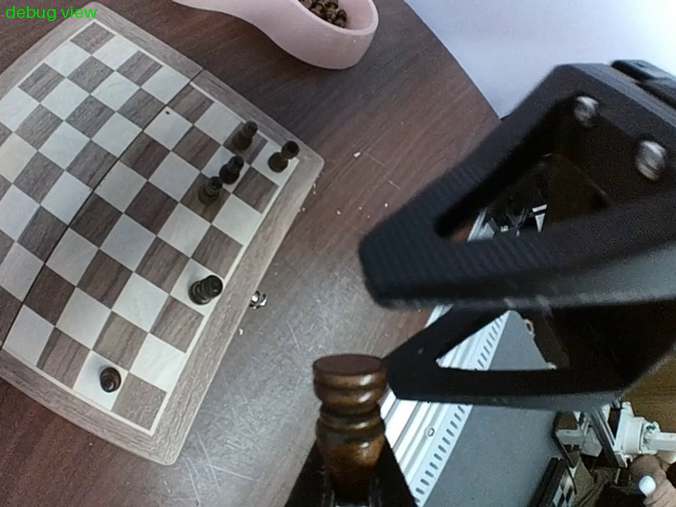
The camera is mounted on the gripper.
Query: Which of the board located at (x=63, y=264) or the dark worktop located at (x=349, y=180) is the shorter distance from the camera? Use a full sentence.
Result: Between the board located at (x=63, y=264) and the dark worktop located at (x=349, y=180), the one that comes first in depth is the board.
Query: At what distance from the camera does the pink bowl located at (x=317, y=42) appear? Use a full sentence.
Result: In camera coordinates, the pink bowl located at (x=317, y=42) has a depth of 0.340 meters.
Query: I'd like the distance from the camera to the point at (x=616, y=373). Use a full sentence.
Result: The distance between the lens and the point at (x=616, y=373) is 0.089 meters.
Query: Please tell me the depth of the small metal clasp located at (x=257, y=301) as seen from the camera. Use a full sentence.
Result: The range from the camera to the small metal clasp located at (x=257, y=301) is 0.273 meters.
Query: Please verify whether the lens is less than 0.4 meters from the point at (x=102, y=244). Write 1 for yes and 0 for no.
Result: 1
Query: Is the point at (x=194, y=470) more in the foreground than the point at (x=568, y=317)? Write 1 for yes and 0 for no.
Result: 0
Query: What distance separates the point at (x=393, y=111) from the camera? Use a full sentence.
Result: Measured from the camera, the point at (x=393, y=111) is 0.428 meters away.
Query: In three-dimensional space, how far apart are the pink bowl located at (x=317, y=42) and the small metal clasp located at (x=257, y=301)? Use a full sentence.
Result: As the crow flies, the pink bowl located at (x=317, y=42) to the small metal clasp located at (x=257, y=301) is 0.284 meters.
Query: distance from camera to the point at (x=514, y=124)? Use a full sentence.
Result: In camera coordinates, the point at (x=514, y=124) has a depth of 0.073 meters.
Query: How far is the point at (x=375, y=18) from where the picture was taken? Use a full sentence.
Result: The depth of the point at (x=375, y=18) is 0.375 meters.
